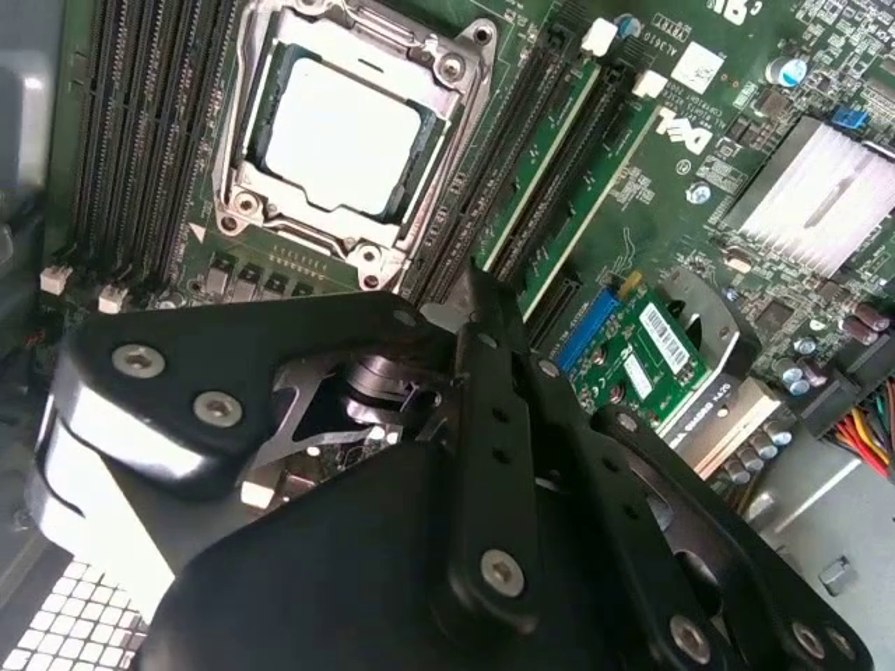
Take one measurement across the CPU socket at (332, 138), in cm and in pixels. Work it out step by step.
Actual span: about 7.7 cm
Edges: (228, 121), (458, 159)
Apparent span = sqrt((458 - 228)^2 + (159 - 121)^2) = 233 px
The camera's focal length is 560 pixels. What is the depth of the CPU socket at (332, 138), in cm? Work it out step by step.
Distance from the camera = focal length * actual span / apparent span = 560 * 7.7 / 233 = 18.5 cm
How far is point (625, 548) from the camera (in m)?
0.077
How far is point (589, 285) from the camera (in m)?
0.219
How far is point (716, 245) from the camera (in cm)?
20.6
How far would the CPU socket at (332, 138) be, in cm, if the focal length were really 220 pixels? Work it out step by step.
Distance from the camera = focal length * actual span / apparent span = 220 * 7.7 / 233 = 7.3 cm
